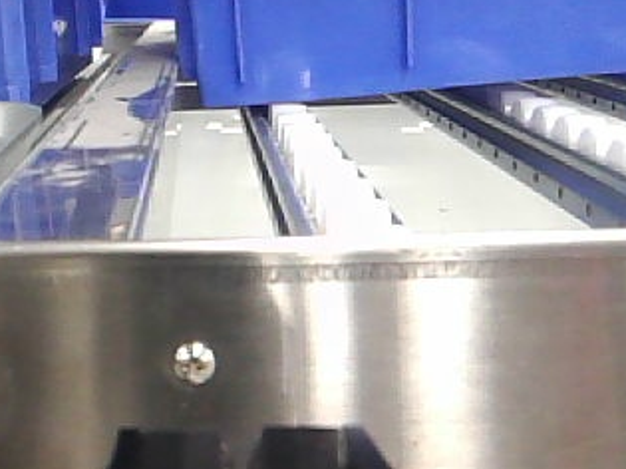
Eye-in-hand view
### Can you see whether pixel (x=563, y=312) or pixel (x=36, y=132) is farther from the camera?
Pixel (x=36, y=132)

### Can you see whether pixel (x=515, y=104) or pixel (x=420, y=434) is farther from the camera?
Pixel (x=515, y=104)

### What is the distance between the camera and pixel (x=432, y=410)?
8.5 inches

